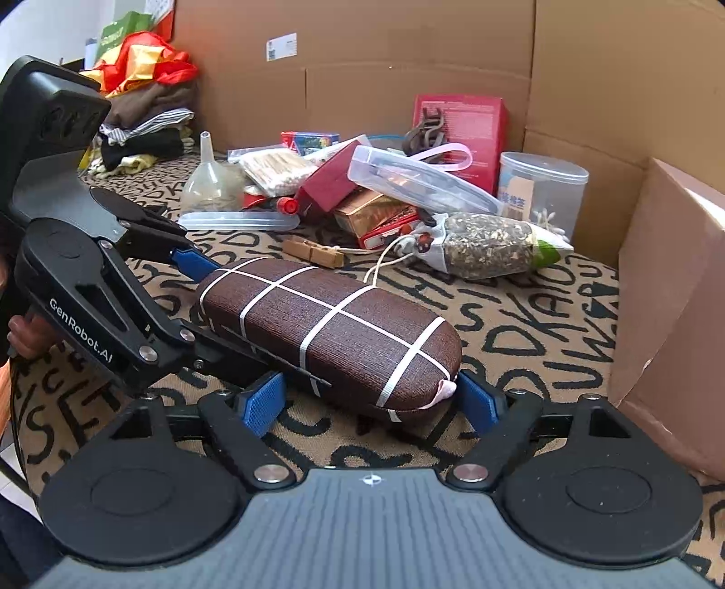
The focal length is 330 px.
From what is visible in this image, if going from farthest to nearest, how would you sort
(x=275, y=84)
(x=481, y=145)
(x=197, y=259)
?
1. (x=275, y=84)
2. (x=481, y=145)
3. (x=197, y=259)

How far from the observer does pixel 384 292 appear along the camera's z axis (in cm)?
15.3

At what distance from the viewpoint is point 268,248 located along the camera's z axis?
296mm

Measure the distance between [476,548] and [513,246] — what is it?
0.730ft

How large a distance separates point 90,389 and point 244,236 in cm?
21.2

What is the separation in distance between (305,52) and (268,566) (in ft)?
1.889

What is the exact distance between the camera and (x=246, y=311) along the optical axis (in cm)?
15.0

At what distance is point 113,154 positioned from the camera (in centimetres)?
53.3

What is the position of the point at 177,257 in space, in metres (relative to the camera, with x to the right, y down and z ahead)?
(-0.130, -0.024, 0.198)

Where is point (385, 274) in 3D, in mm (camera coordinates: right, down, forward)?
(10, -14, 256)

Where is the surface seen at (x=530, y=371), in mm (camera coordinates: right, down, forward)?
(91, 45, 177)

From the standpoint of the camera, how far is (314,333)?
0.140 metres

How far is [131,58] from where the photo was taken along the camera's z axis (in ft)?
1.670

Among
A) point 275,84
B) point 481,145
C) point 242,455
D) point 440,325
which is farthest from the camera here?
point 275,84

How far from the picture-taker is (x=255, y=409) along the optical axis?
0.104 m

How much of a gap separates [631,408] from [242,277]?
208 millimetres

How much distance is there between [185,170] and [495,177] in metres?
0.564

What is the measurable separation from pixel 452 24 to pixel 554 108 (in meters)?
0.157

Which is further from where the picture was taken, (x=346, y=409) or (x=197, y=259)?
(x=197, y=259)

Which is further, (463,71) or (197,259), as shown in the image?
(463,71)

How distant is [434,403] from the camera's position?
0.413 ft

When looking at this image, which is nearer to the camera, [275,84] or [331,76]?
[331,76]

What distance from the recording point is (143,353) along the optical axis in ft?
0.303
